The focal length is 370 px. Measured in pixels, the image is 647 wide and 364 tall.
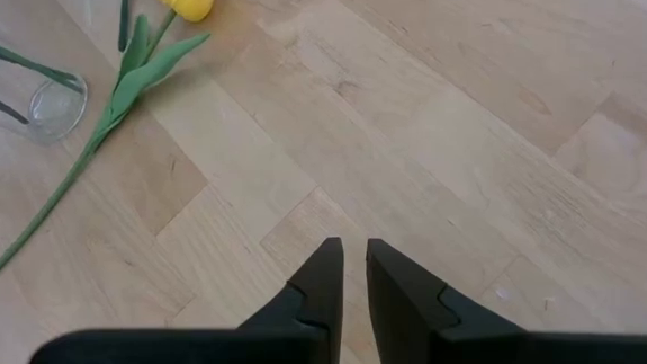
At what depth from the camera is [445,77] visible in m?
0.211

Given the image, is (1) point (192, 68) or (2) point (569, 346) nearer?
(2) point (569, 346)

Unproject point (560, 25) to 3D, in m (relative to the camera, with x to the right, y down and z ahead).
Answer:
(0.133, -0.088, 0.204)

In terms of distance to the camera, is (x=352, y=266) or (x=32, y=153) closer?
(x=352, y=266)

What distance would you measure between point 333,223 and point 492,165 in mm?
90

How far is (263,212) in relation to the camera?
0.214 meters

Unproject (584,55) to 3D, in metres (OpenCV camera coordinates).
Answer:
(0.141, -0.068, 0.197)

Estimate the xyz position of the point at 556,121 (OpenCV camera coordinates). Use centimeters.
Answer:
(12.3, -3.2, 19.2)

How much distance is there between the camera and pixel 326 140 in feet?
0.711

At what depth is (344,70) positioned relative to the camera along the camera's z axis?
22.6 centimetres

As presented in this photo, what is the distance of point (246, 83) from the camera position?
23.9cm

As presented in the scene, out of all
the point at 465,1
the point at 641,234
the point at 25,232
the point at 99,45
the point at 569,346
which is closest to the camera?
the point at 569,346

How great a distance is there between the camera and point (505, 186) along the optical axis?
0.619 ft

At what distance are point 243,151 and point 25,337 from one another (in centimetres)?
18.2

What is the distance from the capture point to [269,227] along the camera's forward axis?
211mm

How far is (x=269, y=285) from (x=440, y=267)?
92mm

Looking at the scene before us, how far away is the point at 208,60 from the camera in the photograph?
0.251 meters

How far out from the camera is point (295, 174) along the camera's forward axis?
215mm

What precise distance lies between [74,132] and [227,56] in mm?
126

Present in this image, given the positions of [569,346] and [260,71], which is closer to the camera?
[569,346]

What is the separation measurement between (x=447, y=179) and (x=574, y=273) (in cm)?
7.3

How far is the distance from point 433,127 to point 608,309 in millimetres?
119

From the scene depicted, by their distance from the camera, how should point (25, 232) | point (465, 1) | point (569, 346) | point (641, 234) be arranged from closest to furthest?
point (569, 346)
point (641, 234)
point (465, 1)
point (25, 232)
